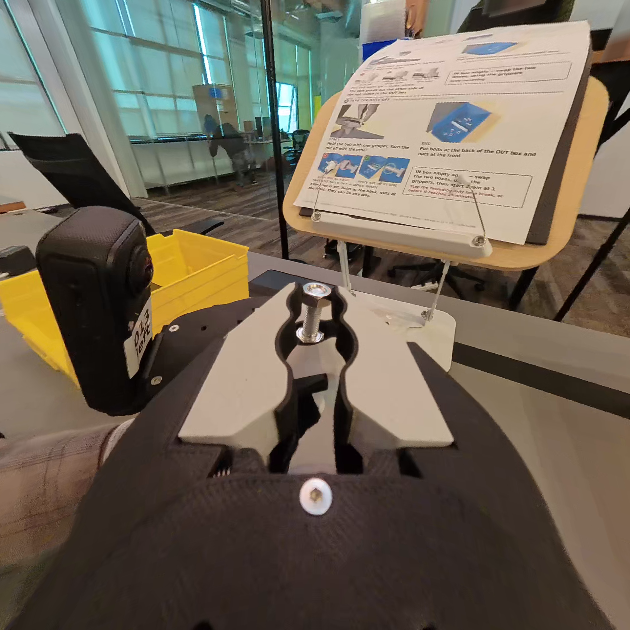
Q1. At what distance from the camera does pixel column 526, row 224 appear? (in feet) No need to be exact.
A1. 1 ft

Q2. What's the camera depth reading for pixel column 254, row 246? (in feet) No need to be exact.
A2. 9 ft

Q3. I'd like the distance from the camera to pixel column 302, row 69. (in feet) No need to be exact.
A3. 16 ft

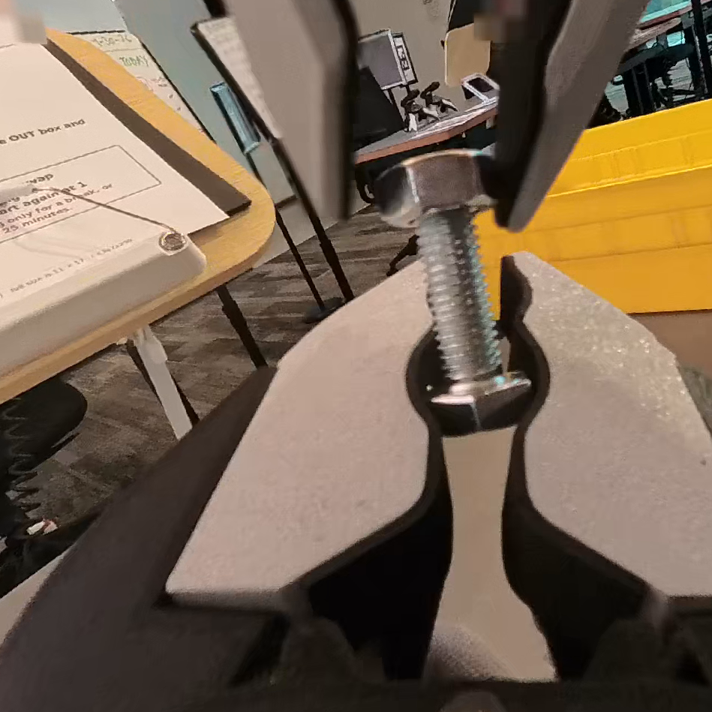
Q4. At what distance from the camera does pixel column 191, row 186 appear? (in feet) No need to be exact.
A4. 1 ft

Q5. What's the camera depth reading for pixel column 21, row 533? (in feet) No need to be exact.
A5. 6 ft

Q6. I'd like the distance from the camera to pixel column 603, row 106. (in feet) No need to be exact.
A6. 11 ft

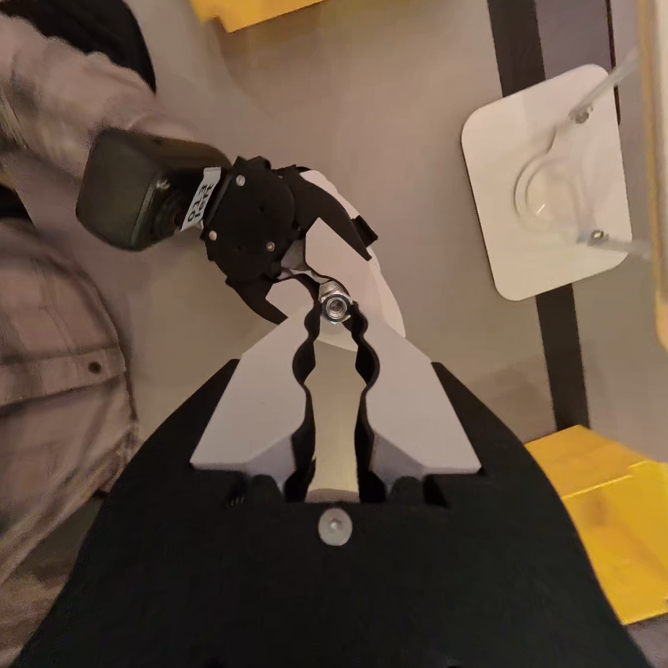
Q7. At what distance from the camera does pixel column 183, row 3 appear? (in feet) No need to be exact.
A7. 1 ft

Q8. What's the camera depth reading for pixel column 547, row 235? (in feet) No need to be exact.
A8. 1 ft

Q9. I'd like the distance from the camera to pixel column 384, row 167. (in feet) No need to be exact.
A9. 1 ft

